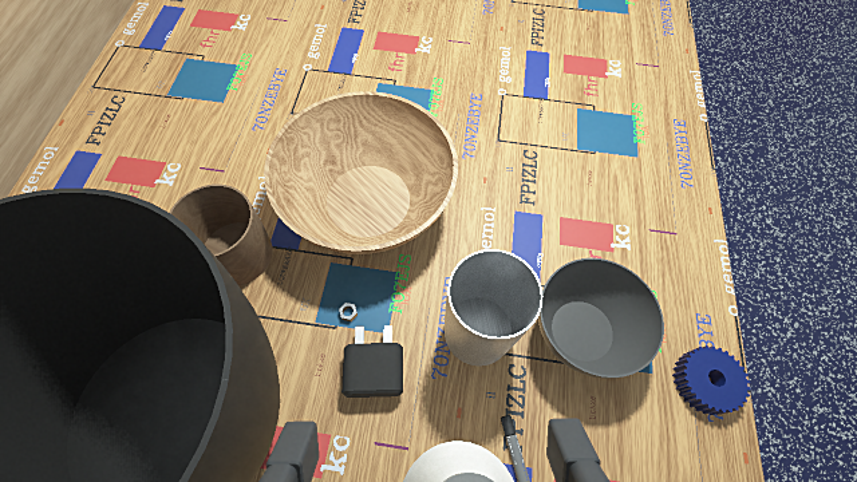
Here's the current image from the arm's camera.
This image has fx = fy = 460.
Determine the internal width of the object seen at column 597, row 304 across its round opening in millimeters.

86

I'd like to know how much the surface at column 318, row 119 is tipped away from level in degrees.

69

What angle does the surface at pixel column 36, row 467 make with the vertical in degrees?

15

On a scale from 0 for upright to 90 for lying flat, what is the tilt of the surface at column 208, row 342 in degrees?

90

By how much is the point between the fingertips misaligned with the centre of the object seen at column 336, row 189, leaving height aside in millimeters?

218

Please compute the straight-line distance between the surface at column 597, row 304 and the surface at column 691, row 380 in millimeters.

85

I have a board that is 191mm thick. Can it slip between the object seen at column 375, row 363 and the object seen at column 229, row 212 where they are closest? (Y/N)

N

